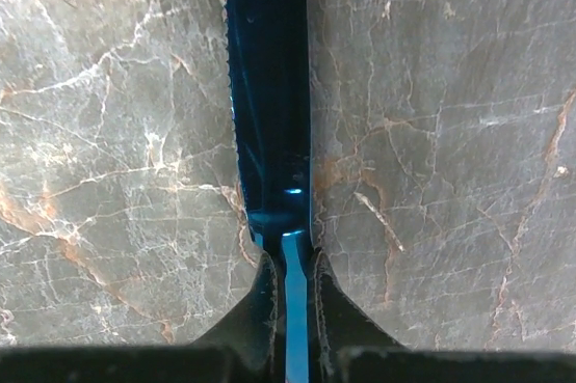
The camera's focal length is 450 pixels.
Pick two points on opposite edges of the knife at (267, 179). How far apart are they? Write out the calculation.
True size ≈ 1.8 cm
Opposite edges: (241, 181), (311, 178)
Size in the image = sqrt((311 - 241)^2 + (181 - 178)^2) = 70 px
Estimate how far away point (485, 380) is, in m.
0.032
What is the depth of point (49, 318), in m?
0.156
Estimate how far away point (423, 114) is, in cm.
12.2
